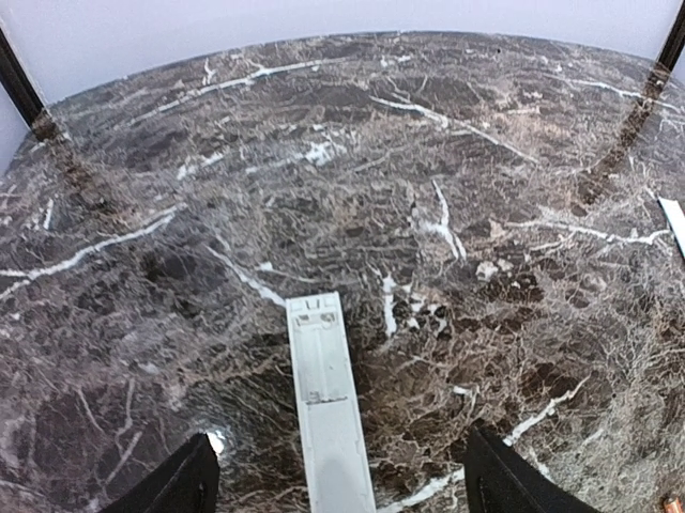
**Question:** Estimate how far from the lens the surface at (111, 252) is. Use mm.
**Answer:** 248 mm

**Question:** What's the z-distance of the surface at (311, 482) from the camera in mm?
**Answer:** 147 mm

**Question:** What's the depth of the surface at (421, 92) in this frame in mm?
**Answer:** 338 mm

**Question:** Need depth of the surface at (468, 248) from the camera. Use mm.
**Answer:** 237 mm

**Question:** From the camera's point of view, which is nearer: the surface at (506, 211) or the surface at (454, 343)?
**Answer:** The surface at (454, 343)

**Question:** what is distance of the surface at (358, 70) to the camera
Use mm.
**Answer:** 366 mm

